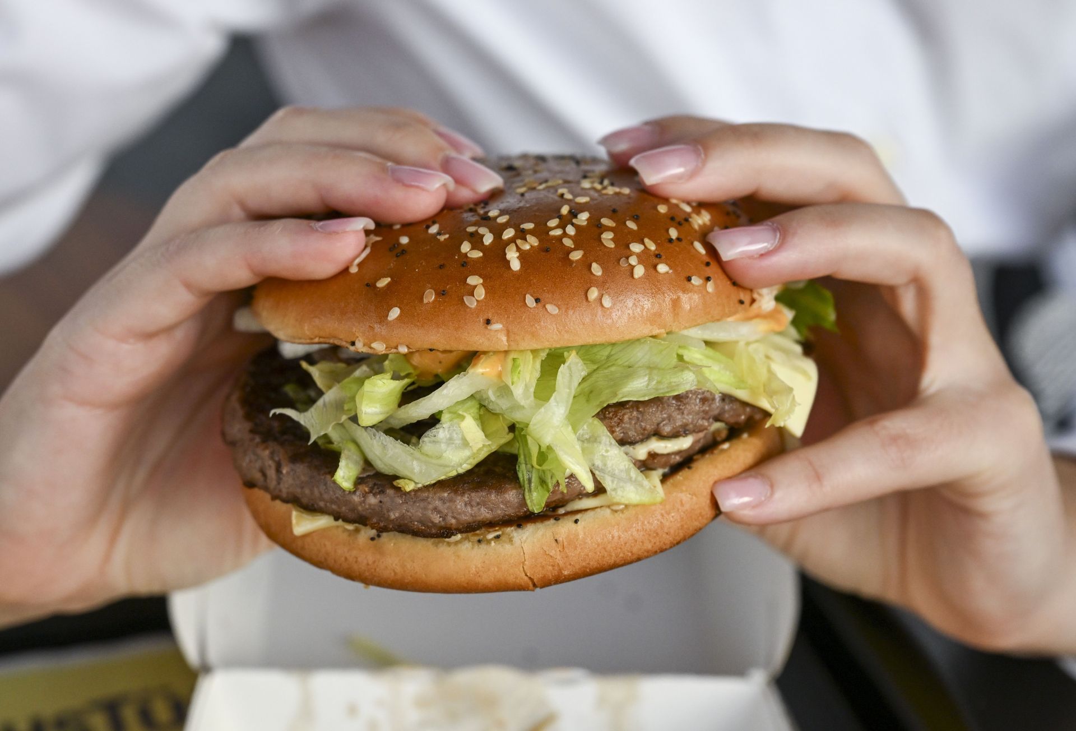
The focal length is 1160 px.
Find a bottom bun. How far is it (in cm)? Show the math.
Position in the image: (528, 541)
Endpoints: (274, 541), (778, 450)
Apparent size = sqrt((778 - 274)^2 + (541 - 450)^2) = 512 px
Real size: about 9.1 cm
Distance = focal length * real size / apparent size = 1160 * 9.1 / 512 = 20.6 cm
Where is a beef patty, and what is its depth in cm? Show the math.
Position in the image: (444, 499)
Endpoints: (237, 460), (762, 417)
Apparent size = sqrt((762 - 237)^2 + (460 - 417)^2) = 527 px
Real size: about 9.8 cm
Distance = focal length * real size / apparent size = 1160 * 9.8 / 527 = 21.6 cm
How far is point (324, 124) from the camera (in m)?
0.232
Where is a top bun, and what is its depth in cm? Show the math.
Position in the image: (550, 280)
Endpoints: (253, 306), (743, 220)
Apparent size = sqrt((743 - 253)^2 + (306 - 220)^2) = 497 px
Real size: about 8.6 cm
Distance = focal length * real size / apparent size = 1160 * 8.6 / 497 = 20.1 cm
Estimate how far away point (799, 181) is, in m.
0.228
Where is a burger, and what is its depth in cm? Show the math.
Position in the image: (516, 388)
Endpoints: (237, 461), (831, 301)
Apparent size = sqrt((831 - 237)^2 + (461 - 301)^2) = 615 px
Real size: about 11.0 cm
Distance = focal length * real size / apparent size = 1160 * 11.0 / 615 = 20.7 cm
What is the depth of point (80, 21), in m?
0.304
